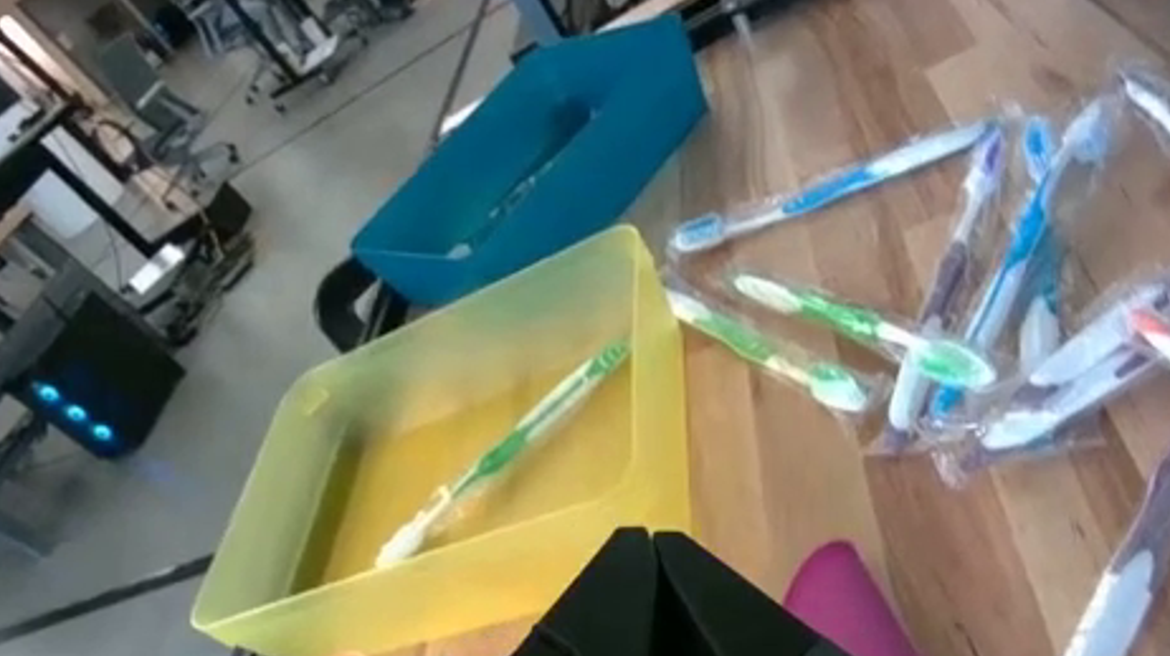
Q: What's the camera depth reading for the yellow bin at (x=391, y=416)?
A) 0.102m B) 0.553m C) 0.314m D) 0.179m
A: B)
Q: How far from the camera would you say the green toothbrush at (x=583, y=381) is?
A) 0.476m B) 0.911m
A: A)
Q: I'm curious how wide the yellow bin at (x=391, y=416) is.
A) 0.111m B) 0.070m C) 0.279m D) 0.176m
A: C)
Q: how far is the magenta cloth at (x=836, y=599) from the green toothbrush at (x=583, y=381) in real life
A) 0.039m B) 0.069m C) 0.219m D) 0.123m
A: C)
